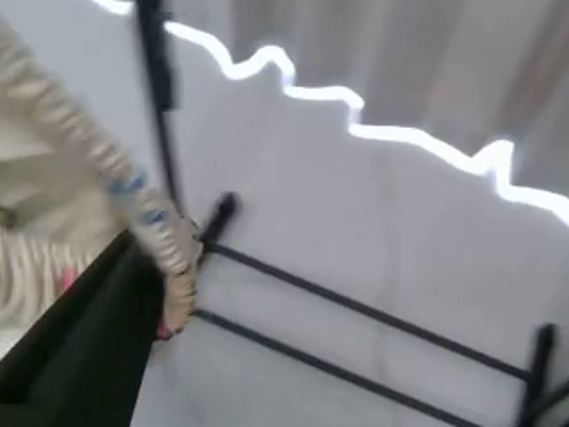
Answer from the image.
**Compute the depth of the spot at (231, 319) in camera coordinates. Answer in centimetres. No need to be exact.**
The spot at (231, 319) sits about 110 cm away.

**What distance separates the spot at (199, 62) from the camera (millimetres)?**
Around 1414 mm.

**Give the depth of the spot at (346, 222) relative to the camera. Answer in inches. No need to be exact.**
It's roughly 49 in from the lens.

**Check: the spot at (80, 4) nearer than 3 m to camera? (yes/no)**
yes

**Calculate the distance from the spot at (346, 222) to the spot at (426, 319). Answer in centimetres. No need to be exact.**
Approximately 27 cm.

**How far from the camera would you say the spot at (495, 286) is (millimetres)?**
I'd say 1169 mm.

